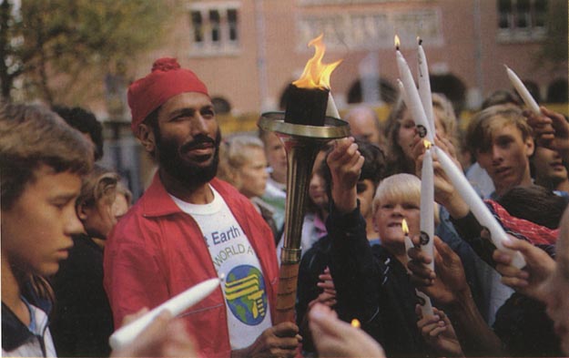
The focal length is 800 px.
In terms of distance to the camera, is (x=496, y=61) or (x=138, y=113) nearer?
(x=138, y=113)

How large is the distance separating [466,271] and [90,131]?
5.14 ft

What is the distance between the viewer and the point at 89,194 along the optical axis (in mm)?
2896

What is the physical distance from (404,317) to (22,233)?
49.1 inches

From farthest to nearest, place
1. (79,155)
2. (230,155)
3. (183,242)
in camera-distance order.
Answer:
(230,155)
(183,242)
(79,155)

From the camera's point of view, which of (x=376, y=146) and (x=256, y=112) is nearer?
(x=376, y=146)

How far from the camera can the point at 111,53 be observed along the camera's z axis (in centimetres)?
1052

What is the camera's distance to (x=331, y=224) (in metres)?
2.25

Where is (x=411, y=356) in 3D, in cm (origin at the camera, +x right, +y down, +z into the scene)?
(40, 55, 247)

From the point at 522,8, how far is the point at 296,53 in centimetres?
489

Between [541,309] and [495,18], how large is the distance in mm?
12244

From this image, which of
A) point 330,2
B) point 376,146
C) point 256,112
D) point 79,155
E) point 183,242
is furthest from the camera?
point 256,112

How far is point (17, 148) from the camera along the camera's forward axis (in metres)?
1.77

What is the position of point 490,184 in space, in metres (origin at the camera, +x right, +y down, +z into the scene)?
(0.99, 0.03, 3.84)

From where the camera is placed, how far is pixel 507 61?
31.4 feet

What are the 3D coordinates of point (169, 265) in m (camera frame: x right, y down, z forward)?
(-0.31, 0.23, 2.14)

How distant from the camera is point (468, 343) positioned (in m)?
2.26

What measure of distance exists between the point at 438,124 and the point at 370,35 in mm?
10195

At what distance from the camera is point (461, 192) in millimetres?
1721

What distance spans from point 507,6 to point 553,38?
26.4 feet

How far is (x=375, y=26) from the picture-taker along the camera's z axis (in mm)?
11156

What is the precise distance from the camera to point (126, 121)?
8484 mm

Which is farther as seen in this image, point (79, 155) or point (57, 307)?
point (57, 307)
